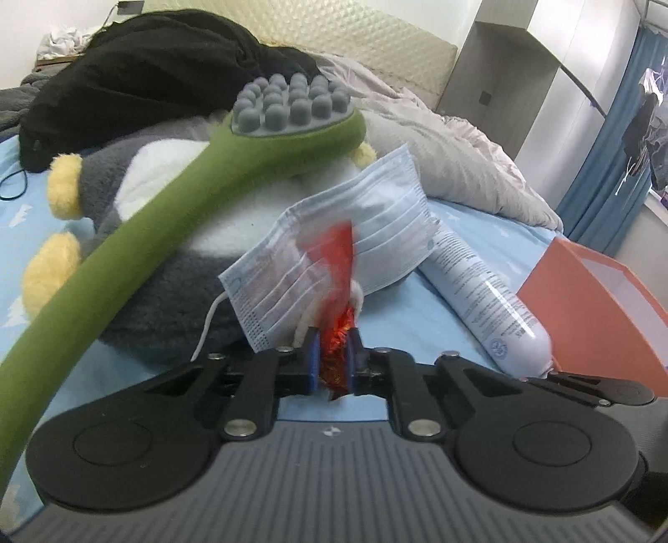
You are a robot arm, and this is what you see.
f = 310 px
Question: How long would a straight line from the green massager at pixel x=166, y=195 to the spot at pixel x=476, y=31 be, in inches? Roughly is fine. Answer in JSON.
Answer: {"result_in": 86}

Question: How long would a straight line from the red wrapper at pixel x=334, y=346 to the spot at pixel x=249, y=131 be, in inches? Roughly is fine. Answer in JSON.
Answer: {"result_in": 5}

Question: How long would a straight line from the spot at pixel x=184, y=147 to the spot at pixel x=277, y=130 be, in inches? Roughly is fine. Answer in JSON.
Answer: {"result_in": 3}

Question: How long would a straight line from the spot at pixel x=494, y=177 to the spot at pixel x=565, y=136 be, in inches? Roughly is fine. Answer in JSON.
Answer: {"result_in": 68}

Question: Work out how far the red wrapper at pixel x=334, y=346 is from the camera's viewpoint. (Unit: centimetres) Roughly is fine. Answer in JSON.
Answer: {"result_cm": 15}

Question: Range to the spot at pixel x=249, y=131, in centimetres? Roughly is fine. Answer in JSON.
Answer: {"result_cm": 17}

